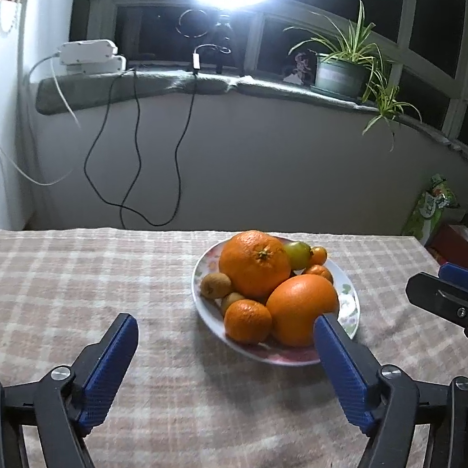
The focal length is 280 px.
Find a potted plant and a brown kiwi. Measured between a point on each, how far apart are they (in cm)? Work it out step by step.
Potted plant: pixel (342, 70), depth ~ 56.8 cm
Brown kiwi: pixel (214, 286), depth ~ 25.4 cm
Offset across the image ~ 57.4 cm
Depth offset = 56.8 - 25.4 = 31.4 cm
Straight-line distance = sqrt(offset across the image**2 + depth offset**2) = sqrt(57.4**2 + 31.4**2) = 65.4 cm
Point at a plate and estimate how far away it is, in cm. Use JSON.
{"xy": [272, 353], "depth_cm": 22.4}
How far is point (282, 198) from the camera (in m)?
0.716
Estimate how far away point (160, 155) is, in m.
0.572
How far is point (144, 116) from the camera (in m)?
0.511
